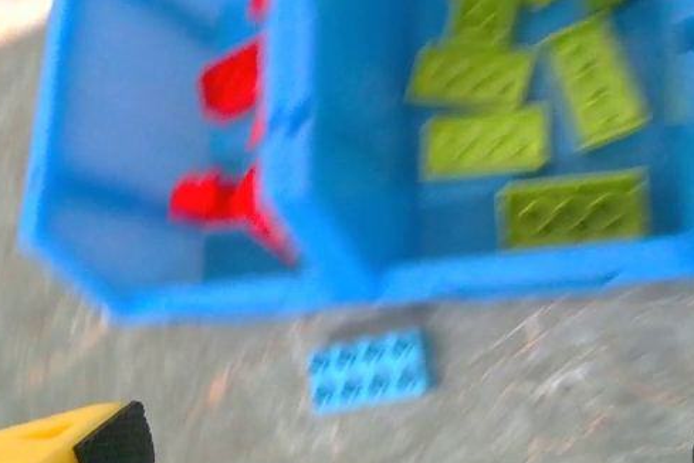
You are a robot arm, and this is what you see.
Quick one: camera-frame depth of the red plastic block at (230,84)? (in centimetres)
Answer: 35.2
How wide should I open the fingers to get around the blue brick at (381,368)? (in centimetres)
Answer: 3.4
